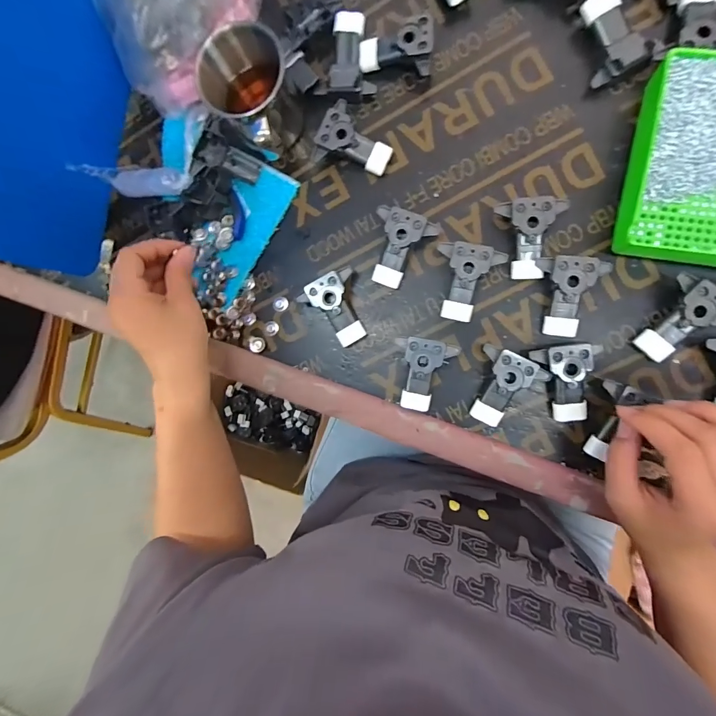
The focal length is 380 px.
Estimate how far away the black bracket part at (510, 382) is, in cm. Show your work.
Edge pixels: (520, 355), (487, 425)
Physical size ≈ 6.8 cm
Size in the image = √((520 - 487)² + (425 - 355)²) = 77 px
Distance from the camera = focal length · physical size / size in the image = 380 · 6.8 / 77 = 33.6 cm
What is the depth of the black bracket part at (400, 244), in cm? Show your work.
Edge pixels: (395, 205), (395, 289)
Physical size ≈ 7.6 cm
Size in the image = 289 - 205 = 84 px
Distance from the camera = focal length · physical size / size in the image = 380 · 7.6 / 84 = 34.4 cm
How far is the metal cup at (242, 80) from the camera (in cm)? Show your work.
Edge pixels: (240, 21), (280, 156)
Physical size ≈ 12.2 cm
Size in the image = √((280 - 240)² + (156 - 21)²) = 141 px
Distance from the camera = focal length · physical size / size in the image = 380 · 12.2 / 141 = 32.9 cm
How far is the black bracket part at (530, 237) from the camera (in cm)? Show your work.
Edge pixels: (533, 197), (532, 279)
Physical size ≈ 7.1 cm
Size in the image = √((533 - 532)² + (279 - 197)²) = 82 px
Distance from the camera = focal length · physical size / size in the image = 380 · 7.1 / 82 = 32.9 cm
